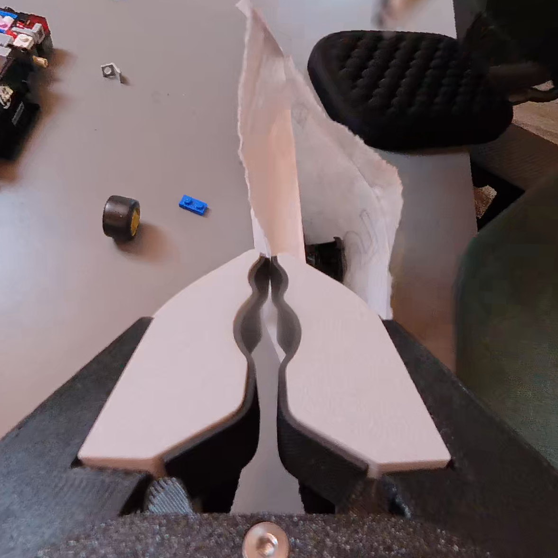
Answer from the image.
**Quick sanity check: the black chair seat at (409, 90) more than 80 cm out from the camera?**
No

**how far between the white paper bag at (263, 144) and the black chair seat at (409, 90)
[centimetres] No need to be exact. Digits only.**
23

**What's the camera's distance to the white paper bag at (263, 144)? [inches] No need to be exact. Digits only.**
6

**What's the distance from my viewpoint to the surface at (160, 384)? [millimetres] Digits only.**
76

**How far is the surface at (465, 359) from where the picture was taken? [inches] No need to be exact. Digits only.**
9

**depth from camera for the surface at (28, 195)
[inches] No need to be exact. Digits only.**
9

